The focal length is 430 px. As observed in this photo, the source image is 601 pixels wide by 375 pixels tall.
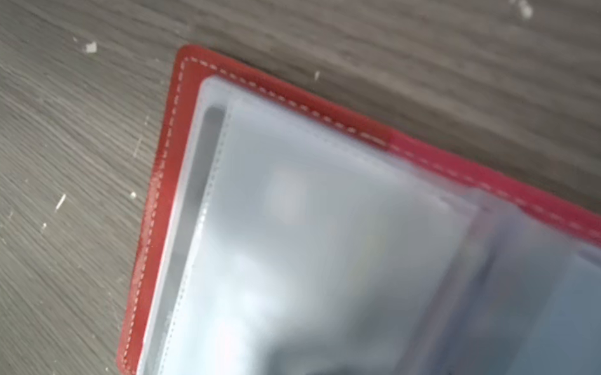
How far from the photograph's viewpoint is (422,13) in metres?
0.083

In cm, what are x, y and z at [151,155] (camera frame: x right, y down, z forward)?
(-4.6, -0.9, 12.5)

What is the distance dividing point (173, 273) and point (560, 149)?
101mm

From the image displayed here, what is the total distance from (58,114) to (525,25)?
142 millimetres

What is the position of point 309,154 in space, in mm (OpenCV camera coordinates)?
(1, -7, 98)

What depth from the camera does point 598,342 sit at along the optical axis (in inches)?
3.09

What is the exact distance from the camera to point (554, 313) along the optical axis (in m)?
0.081

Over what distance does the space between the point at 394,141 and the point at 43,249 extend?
5.77 inches

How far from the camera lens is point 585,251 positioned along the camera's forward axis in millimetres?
78

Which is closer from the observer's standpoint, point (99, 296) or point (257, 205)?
point (257, 205)

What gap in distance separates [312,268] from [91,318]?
0.101m

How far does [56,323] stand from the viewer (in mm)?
168

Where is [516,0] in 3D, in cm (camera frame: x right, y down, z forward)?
(3.7, -3.0, 7.6)

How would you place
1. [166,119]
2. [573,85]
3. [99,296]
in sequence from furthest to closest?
[99,296], [166,119], [573,85]

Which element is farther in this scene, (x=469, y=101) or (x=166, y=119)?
(x=166, y=119)

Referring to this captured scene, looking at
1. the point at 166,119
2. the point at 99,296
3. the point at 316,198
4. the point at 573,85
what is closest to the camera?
the point at 573,85

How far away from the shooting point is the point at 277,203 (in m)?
0.104

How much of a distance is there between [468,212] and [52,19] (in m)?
0.140

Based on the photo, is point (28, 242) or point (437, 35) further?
point (28, 242)

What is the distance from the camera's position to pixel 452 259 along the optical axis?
0.287 feet

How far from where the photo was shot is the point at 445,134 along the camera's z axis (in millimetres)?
85

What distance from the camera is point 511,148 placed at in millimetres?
81

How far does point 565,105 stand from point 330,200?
4.6cm
